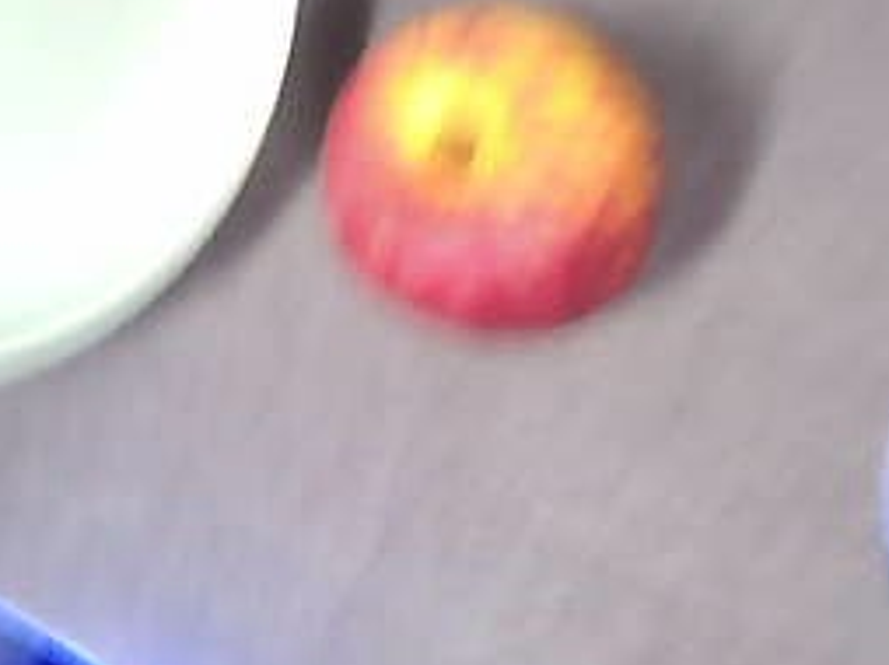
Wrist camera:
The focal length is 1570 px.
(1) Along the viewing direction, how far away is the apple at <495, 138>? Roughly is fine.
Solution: 33 centimetres.
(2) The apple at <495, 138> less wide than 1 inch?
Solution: Nope.
